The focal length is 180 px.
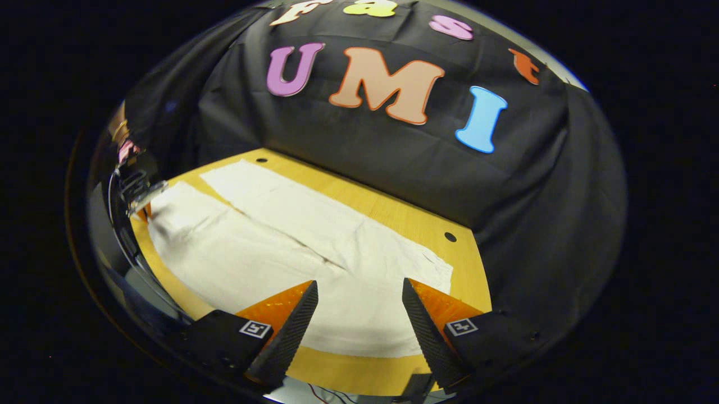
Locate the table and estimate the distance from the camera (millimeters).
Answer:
(394, 215), 589 millimeters

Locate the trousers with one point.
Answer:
[269,246]

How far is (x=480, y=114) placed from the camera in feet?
1.564

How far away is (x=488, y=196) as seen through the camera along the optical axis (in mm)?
614

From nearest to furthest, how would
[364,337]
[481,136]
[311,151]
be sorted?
[364,337] → [481,136] → [311,151]

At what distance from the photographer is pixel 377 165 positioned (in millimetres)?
704

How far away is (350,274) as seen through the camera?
33.9 cm

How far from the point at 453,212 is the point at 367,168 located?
0.429 meters

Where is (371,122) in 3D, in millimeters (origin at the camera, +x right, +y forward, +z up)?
(44, 613, 365)

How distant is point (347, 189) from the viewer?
26.55 inches

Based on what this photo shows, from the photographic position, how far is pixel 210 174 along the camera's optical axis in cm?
49.8

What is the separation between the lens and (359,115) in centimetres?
60.8

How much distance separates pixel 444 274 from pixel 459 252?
5.36 inches

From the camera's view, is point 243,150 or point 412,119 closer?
point 412,119

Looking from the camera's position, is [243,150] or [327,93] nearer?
[327,93]

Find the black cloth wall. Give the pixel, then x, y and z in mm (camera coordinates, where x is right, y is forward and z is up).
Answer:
(394,157), at (134, 666, 218)

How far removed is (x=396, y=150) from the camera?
648 mm

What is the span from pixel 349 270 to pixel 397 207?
37.1 centimetres

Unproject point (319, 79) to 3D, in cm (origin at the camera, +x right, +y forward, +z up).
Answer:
(-16.2, 54.4, 58.5)

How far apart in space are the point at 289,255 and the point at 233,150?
0.842 metres
